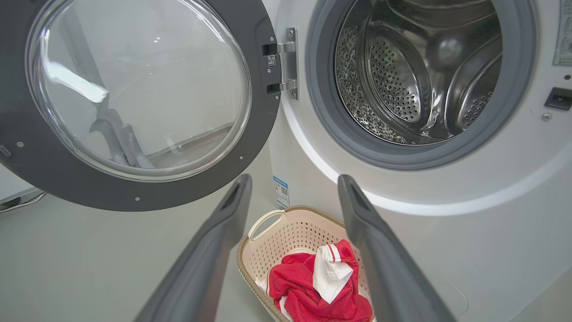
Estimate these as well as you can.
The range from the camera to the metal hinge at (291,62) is 44 cm.
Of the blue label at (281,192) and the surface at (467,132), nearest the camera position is the surface at (467,132).
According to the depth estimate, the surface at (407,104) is 66 cm from the camera.
